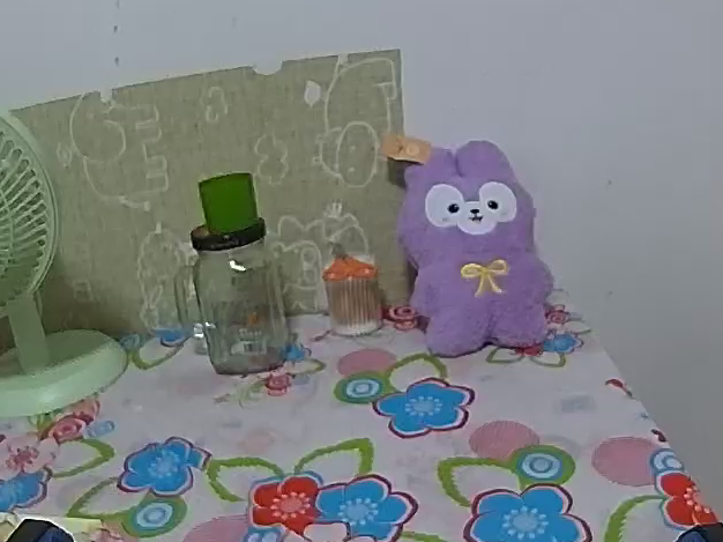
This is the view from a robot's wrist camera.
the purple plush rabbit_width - 12.1 centimeters
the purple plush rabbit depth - 67.2 centimeters
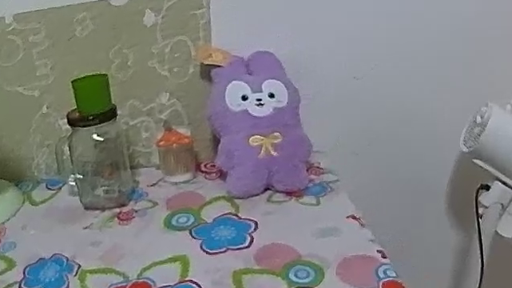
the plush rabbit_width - 12.4 centimeters
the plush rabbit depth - 68.8 centimeters
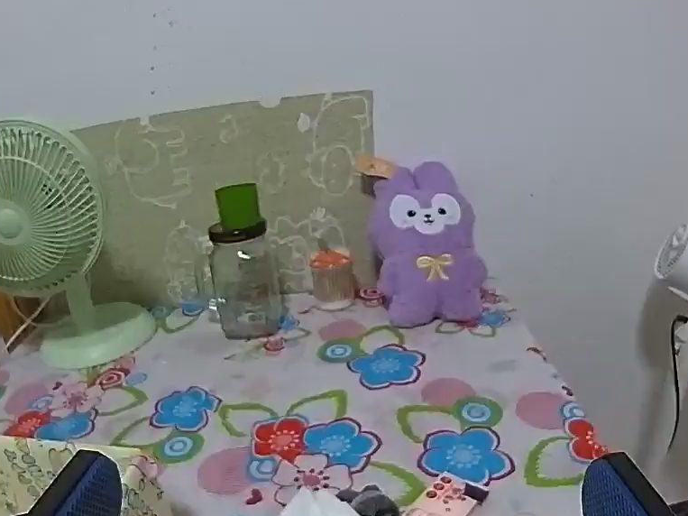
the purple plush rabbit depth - 66.6 centimeters
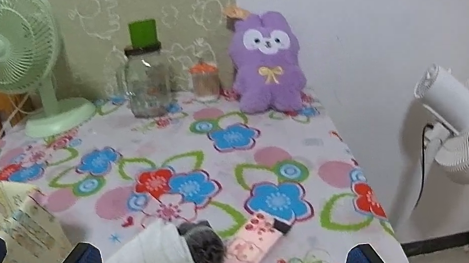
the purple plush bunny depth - 54.9 centimeters
